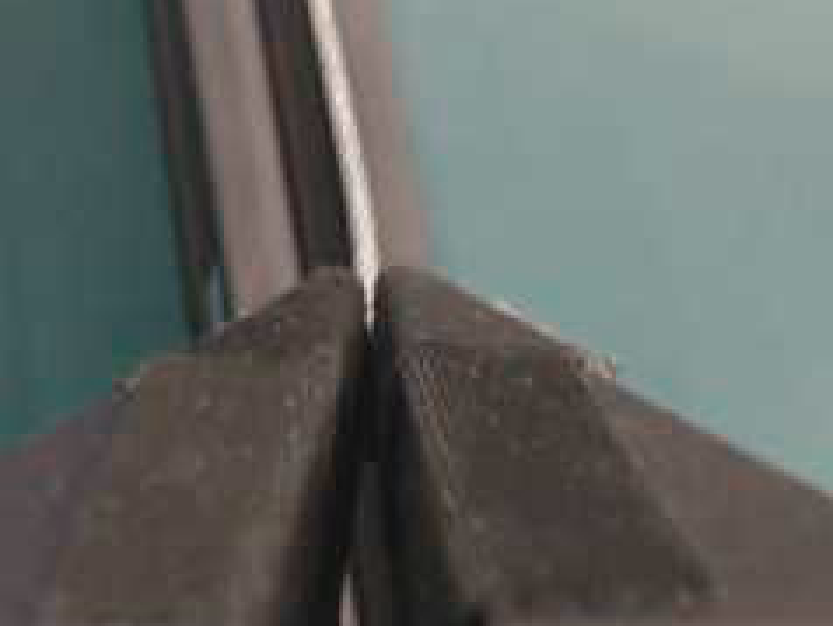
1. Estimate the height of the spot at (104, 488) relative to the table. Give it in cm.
12.9 cm
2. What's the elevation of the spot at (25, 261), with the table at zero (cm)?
0.0 cm
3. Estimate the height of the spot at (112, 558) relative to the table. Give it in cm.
13.7 cm
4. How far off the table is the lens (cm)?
21.1 cm
